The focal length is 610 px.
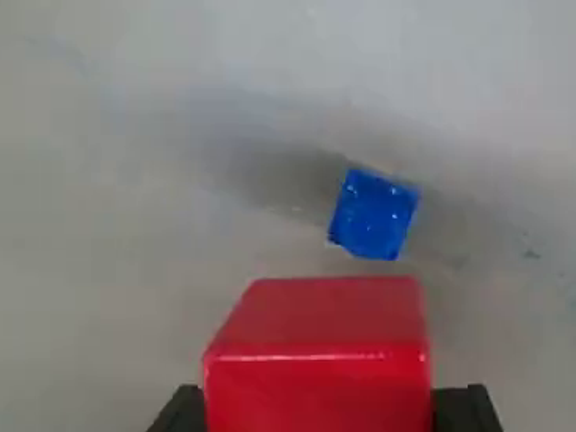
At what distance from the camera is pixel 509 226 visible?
275mm

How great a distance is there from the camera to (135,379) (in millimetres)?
318

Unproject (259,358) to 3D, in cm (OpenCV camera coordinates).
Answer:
(-0.5, 2.7, 11.8)

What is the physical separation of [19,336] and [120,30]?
0.524 ft

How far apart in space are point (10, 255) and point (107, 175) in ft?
0.21

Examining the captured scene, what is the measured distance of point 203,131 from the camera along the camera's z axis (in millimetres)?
289

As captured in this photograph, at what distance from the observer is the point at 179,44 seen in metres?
0.28

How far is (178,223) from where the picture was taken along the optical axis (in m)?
0.30

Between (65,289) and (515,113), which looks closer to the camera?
(515,113)

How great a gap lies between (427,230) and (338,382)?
177 millimetres

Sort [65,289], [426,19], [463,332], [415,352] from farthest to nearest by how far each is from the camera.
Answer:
[65,289] > [463,332] > [426,19] > [415,352]

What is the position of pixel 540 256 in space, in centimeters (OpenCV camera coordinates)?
(12.0, 1.9, 27.6)

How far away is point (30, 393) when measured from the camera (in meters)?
0.33

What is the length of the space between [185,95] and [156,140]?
0.084 feet

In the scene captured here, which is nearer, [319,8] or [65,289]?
[319,8]

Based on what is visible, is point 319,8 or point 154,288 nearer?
point 319,8

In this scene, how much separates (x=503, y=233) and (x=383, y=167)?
6.5 cm

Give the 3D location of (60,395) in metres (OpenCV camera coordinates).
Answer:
(-0.114, 0.091, 0.326)

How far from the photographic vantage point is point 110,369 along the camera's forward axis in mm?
319

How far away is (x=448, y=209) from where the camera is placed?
0.28 m

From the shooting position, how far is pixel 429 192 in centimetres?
27.8

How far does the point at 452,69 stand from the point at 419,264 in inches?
3.61

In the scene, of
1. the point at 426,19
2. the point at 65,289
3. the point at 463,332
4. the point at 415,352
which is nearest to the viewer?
the point at 415,352
